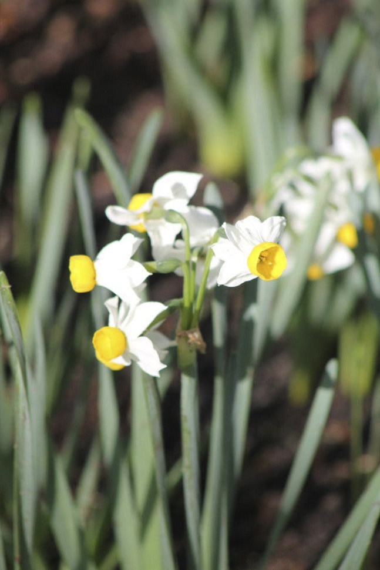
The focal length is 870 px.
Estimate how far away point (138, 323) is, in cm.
26.1
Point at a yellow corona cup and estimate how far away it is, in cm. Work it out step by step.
Location: (109, 345)
Endpoints: (107, 327), (112, 369)
Span in the image = sqrt((112 - 107)^2 + (369 - 327)^2) = 42 px
Actual span ≈ 1.3 cm
Depth = focal length * actual span / span in the image = 870 * 1.3 / 42 = 26.9 cm
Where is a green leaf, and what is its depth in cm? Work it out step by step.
Location: (304, 453)
Endpoints: (264, 566), (336, 362)
Span in the image = sqrt((336 - 264)^2 + (566 - 362)^2) = 216 px
Actual span ≈ 7.7 cm
Depth = focal length * actual span / span in the image = 870 * 7.7 / 216 = 31.0 cm
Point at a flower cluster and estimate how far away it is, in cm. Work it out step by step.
Location: (178, 254)
Endpoints: (94, 334), (277, 215)
Span in the image = sqrt((277 - 94)^2 + (334 - 215)^2) = 218 px
Actual span ≈ 6.6 cm
Depth = focal length * actual span / span in the image = 870 * 6.6 / 218 = 26.3 cm
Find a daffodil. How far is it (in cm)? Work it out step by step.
Location: (157, 205)
Endpoints: (121, 225), (201, 177)
Span in the image = sqrt((201 - 121)^2 + (225 - 177)^2) = 93 px
Actual span ≈ 3.0 cm
Depth = focal length * actual span / span in the image = 870 * 3.0 / 93 = 28.1 cm
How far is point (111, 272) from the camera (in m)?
0.263
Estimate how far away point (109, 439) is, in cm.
32.3
